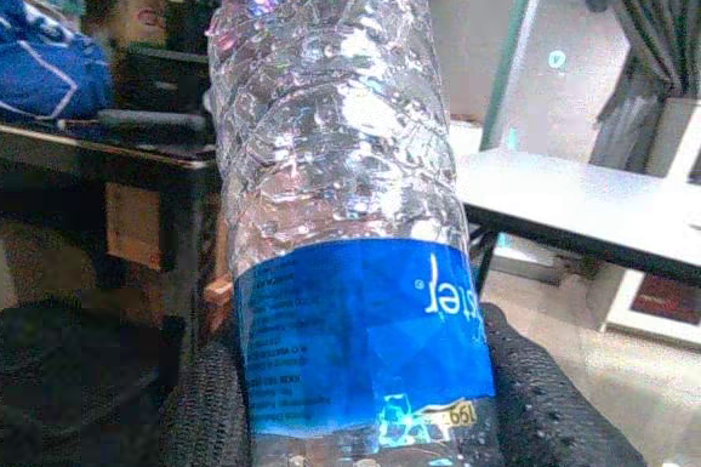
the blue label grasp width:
0.026 metres
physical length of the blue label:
0.038 metres
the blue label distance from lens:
0.068 metres
